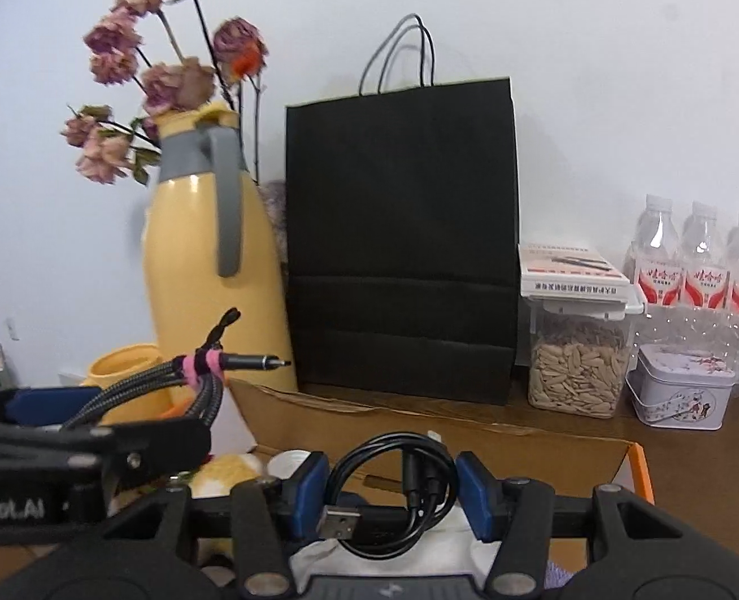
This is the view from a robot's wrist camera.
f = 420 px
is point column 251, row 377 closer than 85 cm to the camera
Yes
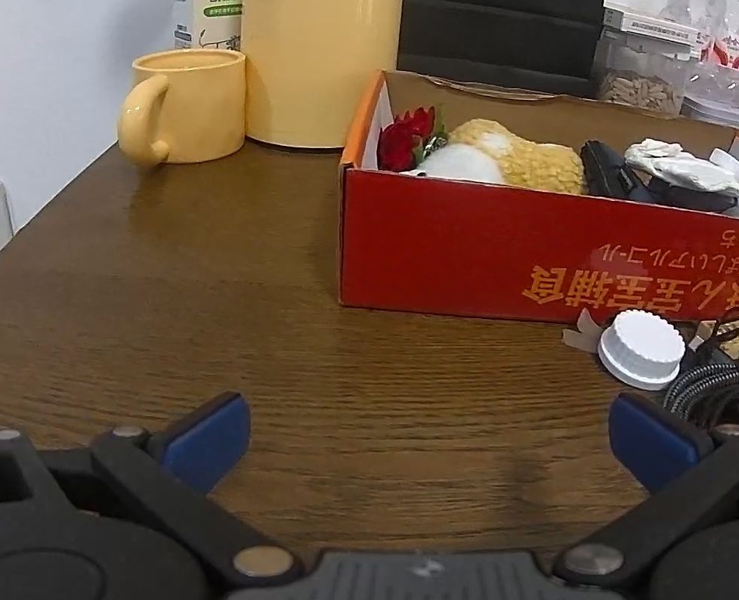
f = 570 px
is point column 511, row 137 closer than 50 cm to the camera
Yes
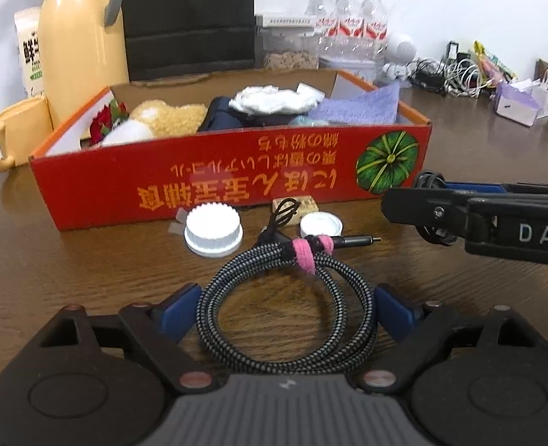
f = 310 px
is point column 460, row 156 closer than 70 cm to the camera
Yes
